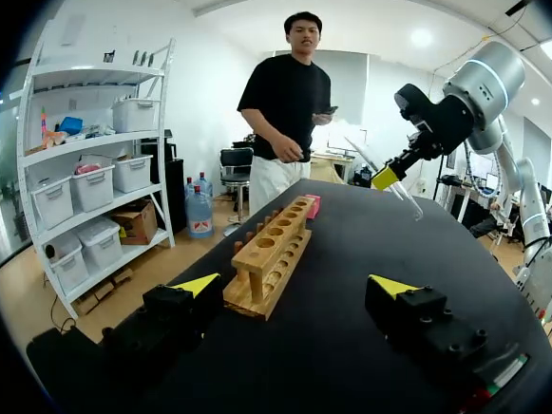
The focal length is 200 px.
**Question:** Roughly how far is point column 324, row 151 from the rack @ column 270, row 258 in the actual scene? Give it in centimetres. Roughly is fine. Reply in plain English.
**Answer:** Going straight from point column 324, row 151 to the rack @ column 270, row 258 covers 275 centimetres.

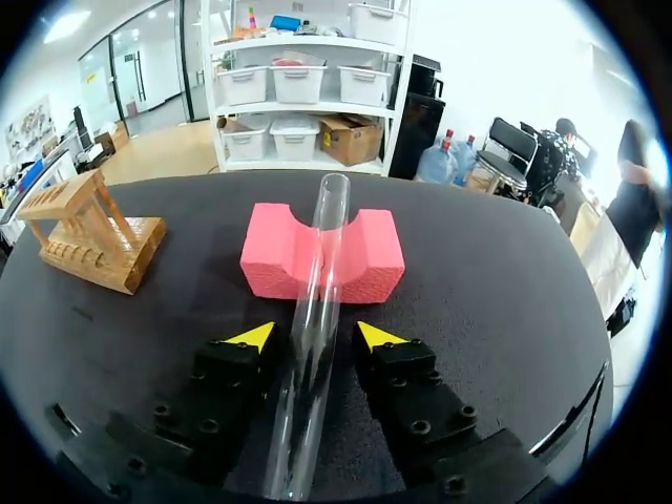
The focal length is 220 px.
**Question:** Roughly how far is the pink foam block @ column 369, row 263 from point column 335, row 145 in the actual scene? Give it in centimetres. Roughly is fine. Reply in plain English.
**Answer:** Going straight from the pink foam block @ column 369, row 263 to point column 335, row 145 covers 142 centimetres.

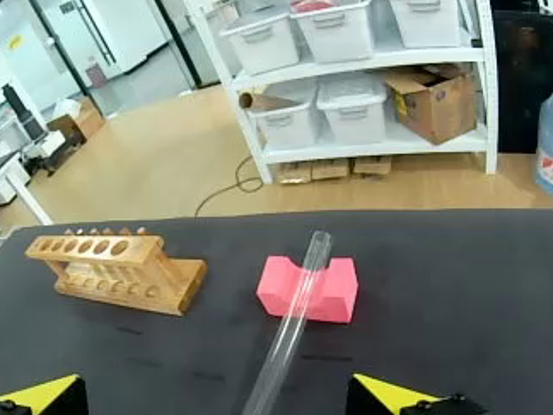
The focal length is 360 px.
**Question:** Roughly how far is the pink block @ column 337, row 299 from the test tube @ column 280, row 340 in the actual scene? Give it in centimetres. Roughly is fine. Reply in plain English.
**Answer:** Going straight from the pink block @ column 337, row 299 to the test tube @ column 280, row 340 covers 6 centimetres.

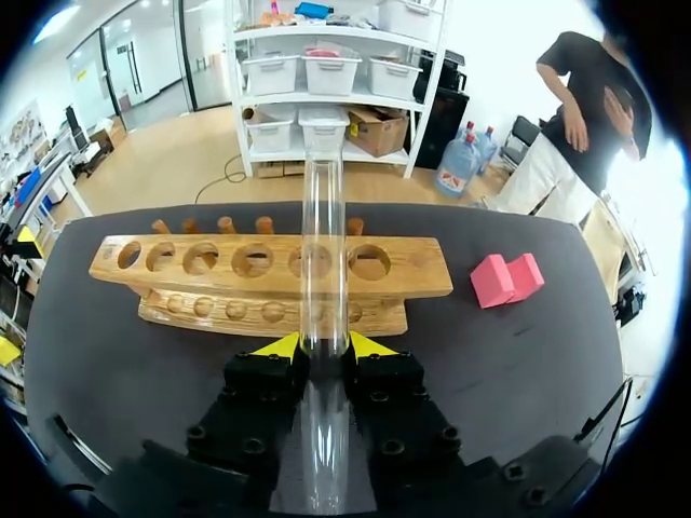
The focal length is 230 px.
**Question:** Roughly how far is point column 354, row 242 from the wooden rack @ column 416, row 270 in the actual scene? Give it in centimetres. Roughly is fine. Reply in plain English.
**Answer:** Going straight from point column 354, row 242 to the wooden rack @ column 416, row 270 covers 4 centimetres.

